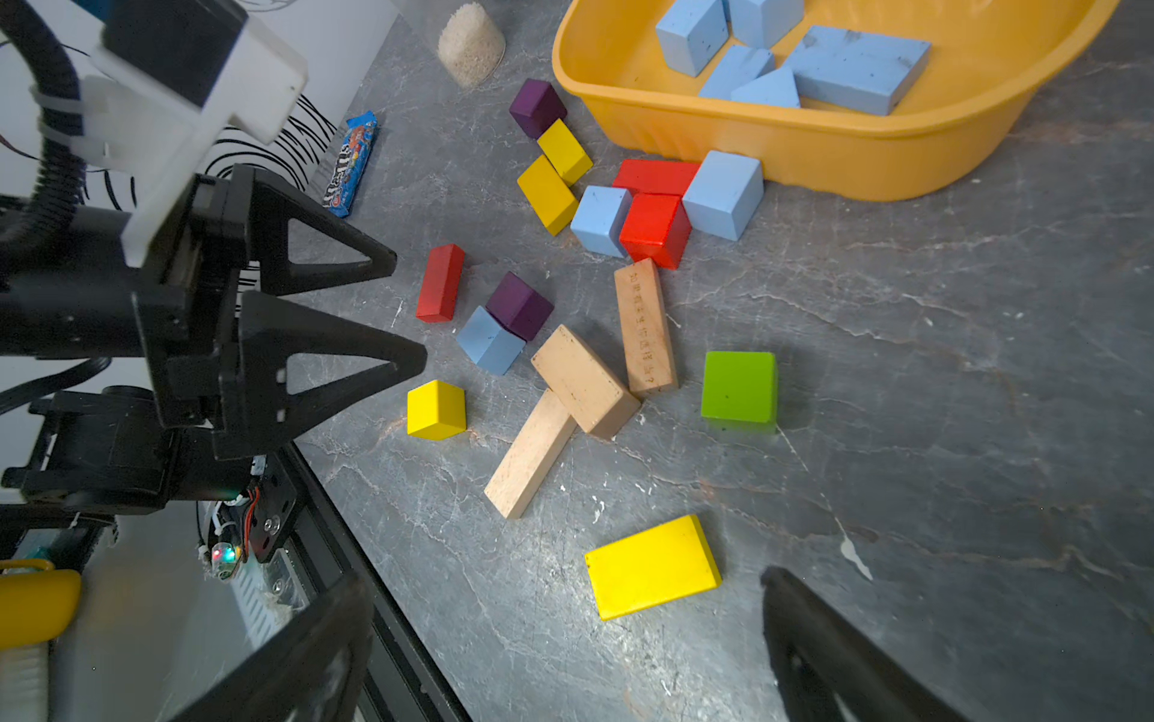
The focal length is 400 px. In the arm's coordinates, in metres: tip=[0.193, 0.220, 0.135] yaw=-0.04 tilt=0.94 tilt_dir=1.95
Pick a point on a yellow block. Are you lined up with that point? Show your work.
Yellow block: at (655, 567)
Going straight down, the gripper lands at: (685, 559)
Offset right in the picture: about -0.015 m
Offset up in the picture: about -0.004 m
Picture right, in the arm's axes = (cos(yaw), sin(yaw)) = (cos(-0.04), sin(-0.04)) = (0.999, -0.040)
Picture up, in the arm's axes = (-sin(yaw), cos(yaw)) = (0.040, 0.999)
Move = offset right * picture right + offset up * picture up = -0.015 * (0.999, -0.040) + (-0.004) * (0.040, 0.999) = (-0.015, -0.003) m
Target = tip + move = (0.193, 0.220) + (-0.015, -0.003) = (0.178, 0.217) m
Distance to move = sqrt((-0.015)^2 + (-0.003)^2) = 0.015 m
Lined up (within 0.02 m)? 0.015 < 0.02, so yes
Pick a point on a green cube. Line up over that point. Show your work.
Green cube: at (739, 394)
Going straight down, the gripper lands at: (685, 559)
Offset right in the picture: about 0.034 m
Offset up in the picture: about 0.065 m
Picture right, in the arm's axes = (cos(yaw), sin(yaw)) = (cos(-0.04), sin(-0.04)) = (0.999, -0.040)
Picture up, in the arm's axes = (-sin(yaw), cos(yaw)) = (0.040, 0.999)
Move = offset right * picture right + offset up * picture up = 0.034 * (0.999, -0.040) + 0.065 * (0.040, 0.999) = (0.037, 0.064) m
Target = tip + move = (0.193, 0.220) + (0.037, 0.064) = (0.230, 0.284) m
Distance to move = sqrt(0.037^2 + 0.064^2) = 0.074 m
Lined up already (within 0.02 m)? 0.074 >= 0.02, so no
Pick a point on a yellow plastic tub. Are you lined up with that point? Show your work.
Yellow plastic tub: at (1004, 43)
Going straight down, the gripper lands at: (685, 559)
Offset right in the picture: about 0.169 m
Offset up in the picture: about 0.212 m
Picture right, in the arm's axes = (cos(yaw), sin(yaw)) = (cos(-0.04), sin(-0.04)) = (0.999, -0.040)
Picture up, in the arm's axes = (-sin(yaw), cos(yaw)) = (0.040, 0.999)
Move = offset right * picture right + offset up * picture up = 0.169 * (0.999, -0.040) + 0.212 * (0.040, 0.999) = (0.177, 0.205) m
Target = tip + move = (0.193, 0.220) + (0.177, 0.205) = (0.370, 0.425) m
Distance to move = sqrt(0.177^2 + 0.205^2) = 0.271 m
Lined up (within 0.02 m)? 0.271 >= 0.02, so no
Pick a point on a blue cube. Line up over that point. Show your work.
Blue cube: at (727, 189)
Going straight down, the gripper lands at: (685, 559)
Offset right in the picture: about 0.043 m
Offset up in the picture: about 0.168 m
Picture right, in the arm's axes = (cos(yaw), sin(yaw)) = (cos(-0.04), sin(-0.04)) = (0.999, -0.040)
Picture up, in the arm's axes = (-sin(yaw), cos(yaw)) = (0.040, 0.999)
Move = offset right * picture right + offset up * picture up = 0.043 * (0.999, -0.040) + 0.168 * (0.040, 0.999) = (0.050, 0.166) m
Target = tip + move = (0.193, 0.220) + (0.050, 0.166) = (0.243, 0.386) m
Distance to move = sqrt(0.050^2 + 0.166^2) = 0.173 m
Lined up already (within 0.02 m)? 0.173 >= 0.02, so no
